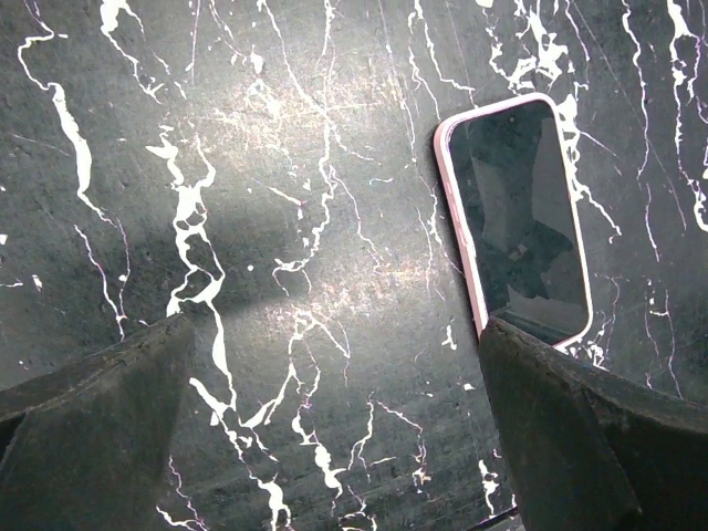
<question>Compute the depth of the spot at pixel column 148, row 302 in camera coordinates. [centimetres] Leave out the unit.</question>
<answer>23.4</answer>
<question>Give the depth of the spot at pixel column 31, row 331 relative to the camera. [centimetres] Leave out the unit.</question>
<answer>22.0</answer>
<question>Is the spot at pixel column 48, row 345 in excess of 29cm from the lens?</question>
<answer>No</answer>
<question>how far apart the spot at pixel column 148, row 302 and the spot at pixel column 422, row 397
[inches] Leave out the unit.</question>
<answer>6.4</answer>
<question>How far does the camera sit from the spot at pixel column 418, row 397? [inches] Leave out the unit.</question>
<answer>11.2</answer>
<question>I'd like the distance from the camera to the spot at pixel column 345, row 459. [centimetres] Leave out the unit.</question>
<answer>27.7</answer>
